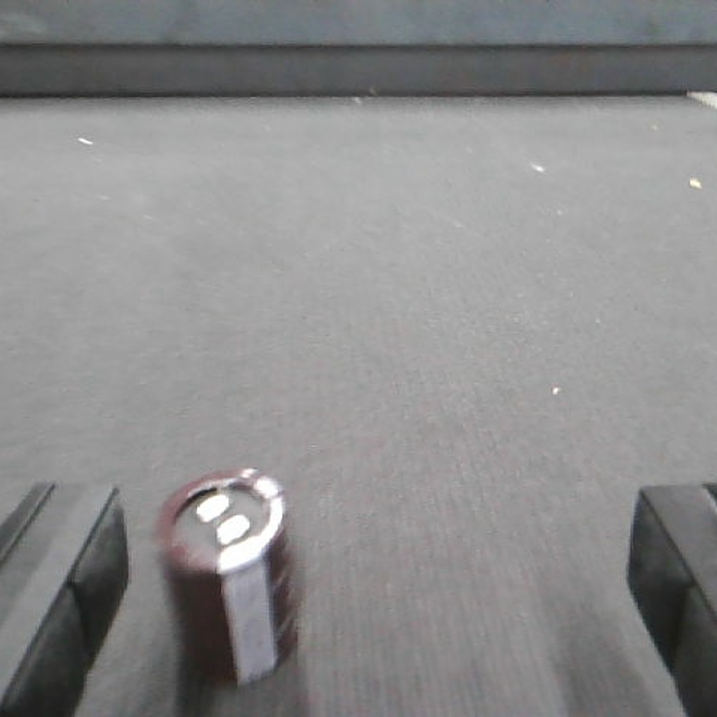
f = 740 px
the cylindrical capacitor width estimate (centimetres): 3
approx. length of the cylindrical capacitor (centimetres): 5
